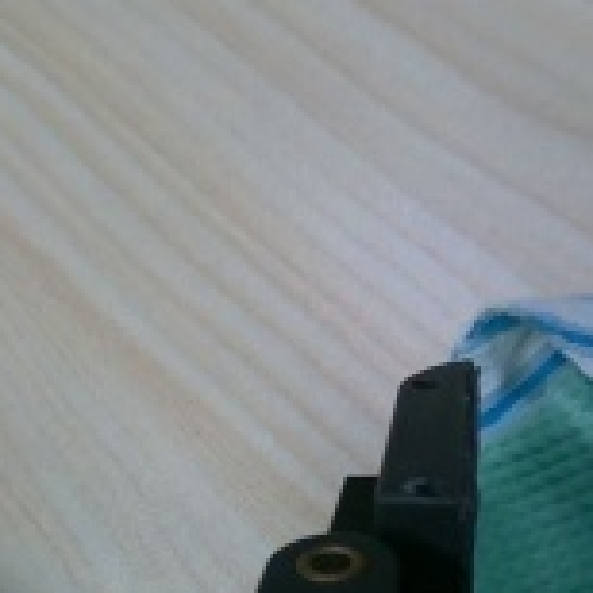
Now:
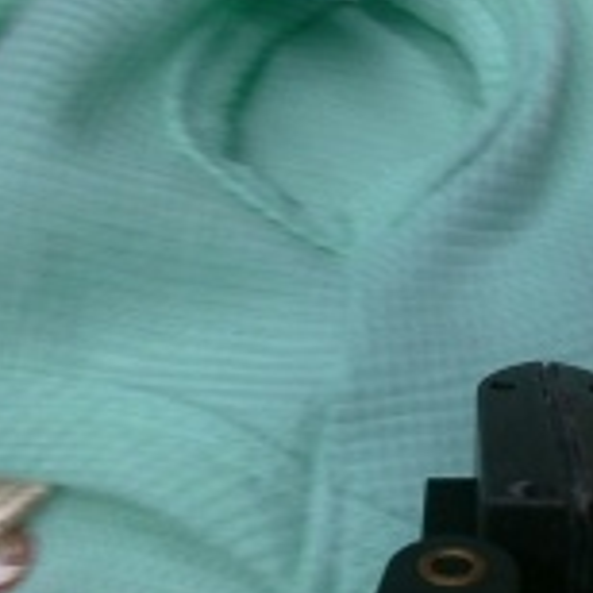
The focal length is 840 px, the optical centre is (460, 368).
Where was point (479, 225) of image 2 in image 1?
out of view
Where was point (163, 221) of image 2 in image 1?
out of view
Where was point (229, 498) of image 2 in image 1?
out of view
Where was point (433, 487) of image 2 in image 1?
on the gripper
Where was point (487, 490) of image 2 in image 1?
on the gripper
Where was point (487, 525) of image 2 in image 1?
on the gripper
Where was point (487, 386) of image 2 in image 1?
on the gripper
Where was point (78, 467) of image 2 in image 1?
out of view
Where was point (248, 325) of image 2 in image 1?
out of view
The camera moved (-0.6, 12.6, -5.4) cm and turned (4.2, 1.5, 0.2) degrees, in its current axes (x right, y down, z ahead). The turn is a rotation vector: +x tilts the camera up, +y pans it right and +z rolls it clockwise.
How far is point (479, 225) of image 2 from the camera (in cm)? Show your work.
In image 1: out of view, so can't triangulate
Estimated depth ~ 12.4 cm
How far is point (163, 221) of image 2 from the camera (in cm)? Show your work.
In image 1: out of view, so can't triangulate
Estimated depth ~ 12.7 cm
